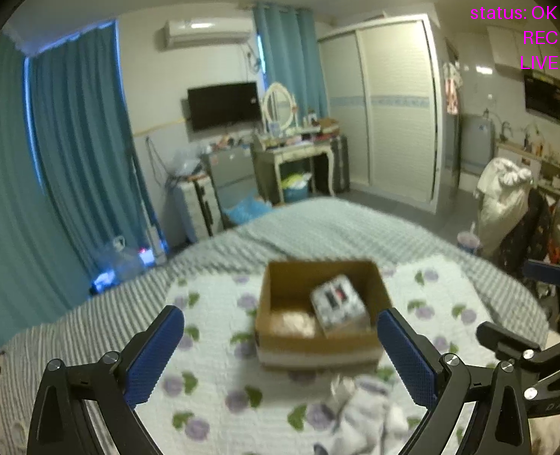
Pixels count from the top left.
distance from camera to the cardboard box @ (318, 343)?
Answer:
Roughly 1.0 feet.
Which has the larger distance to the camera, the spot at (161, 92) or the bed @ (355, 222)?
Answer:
The spot at (161, 92), I'd say.
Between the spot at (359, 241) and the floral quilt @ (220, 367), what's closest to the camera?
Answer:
The floral quilt @ (220, 367) is the nearer one.
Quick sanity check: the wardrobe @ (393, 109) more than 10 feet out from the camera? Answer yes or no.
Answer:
no
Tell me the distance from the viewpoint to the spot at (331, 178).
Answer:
That's 8.4 feet.
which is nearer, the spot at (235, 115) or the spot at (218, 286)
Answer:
The spot at (218, 286) is closest.
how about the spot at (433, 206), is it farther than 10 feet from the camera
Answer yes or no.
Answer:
no
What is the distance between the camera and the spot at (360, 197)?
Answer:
8.5 feet from the camera.
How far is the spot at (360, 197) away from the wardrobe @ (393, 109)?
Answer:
Somewhere around 3.6 feet.
